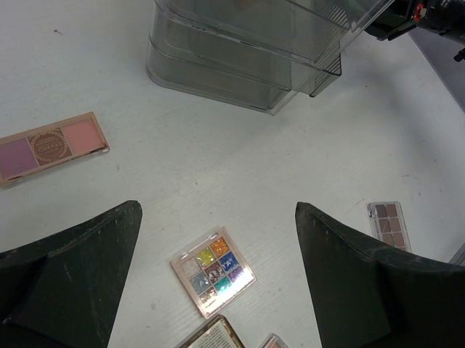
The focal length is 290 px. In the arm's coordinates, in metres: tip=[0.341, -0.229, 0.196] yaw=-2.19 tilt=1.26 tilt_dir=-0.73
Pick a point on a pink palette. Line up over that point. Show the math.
Pink palette: at (51, 145)
Going straight down, the gripper lands at: (167, 245)
Error right in the image ≈ -0.129 m
Error up in the image ≈ 0.093 m
Image right, in the arm's axes = (cos(yaw), sin(yaw)) = (cos(-2.19), sin(-2.19)) = (-0.580, -0.814)
Image up, in the arm's axes = (-sin(yaw), cos(yaw)) = (0.814, -0.580)
Move = error right * image right + error up * image up = -0.129 * (-0.580, -0.814) + 0.093 * (0.814, -0.580) = (0.151, 0.051) m
New position = tip + move = (0.341, -0.229) + (0.151, 0.051) = (0.492, -0.178) m
Length of the move = sqrt(0.151^2 + 0.051^2) = 0.159 m
Lined up before moving (within 0.02 m)? 0.159 >= 0.02, so no
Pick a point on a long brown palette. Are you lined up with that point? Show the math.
Long brown palette: at (389, 225)
Going straight down, the gripper lands at: (167, 245)
Error right in the image ≈ 0.311 m
Error up in the image ≈ 0.040 m
Image right, in the arm's axes = (cos(yaw), sin(yaw)) = (cos(-2.19), sin(-2.19)) = (-0.580, -0.814)
Image up, in the arm's axes = (-sin(yaw), cos(yaw)) = (0.814, -0.580)
Move = error right * image right + error up * image up = 0.311 * (-0.580, -0.814) + 0.040 * (0.814, -0.580) = (-0.148, -0.276) m
New position = tip + move = (0.341, -0.229) + (-0.148, -0.276) = (0.193, -0.505) m
Length of the move = sqrt((-0.148)^2 + (-0.276)^2) = 0.313 m
Lined up (within 0.02 m)? 0.313 >= 0.02, so no
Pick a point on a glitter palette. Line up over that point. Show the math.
Glitter palette: at (212, 272)
Going straight down, the gripper lands at: (167, 245)
Error right in the image ≈ 0.050 m
Error up in the image ≈ -0.027 m
Image right, in the arm's axes = (cos(yaw), sin(yaw)) = (cos(-2.19), sin(-2.19)) = (-0.580, -0.814)
Image up, in the arm's axes = (-sin(yaw), cos(yaw)) = (0.814, -0.580)
Move = error right * image right + error up * image up = 0.050 * (-0.580, -0.814) + (-0.027) * (0.814, -0.580) = (-0.051, -0.025) m
New position = tip + move = (0.341, -0.229) + (-0.051, -0.025) = (0.290, -0.254) m
Length of the move = sqrt((-0.051)^2 + (-0.025)^2) = 0.057 m
Lined up before moving (within 0.02 m)? 0.057 >= 0.02, so no
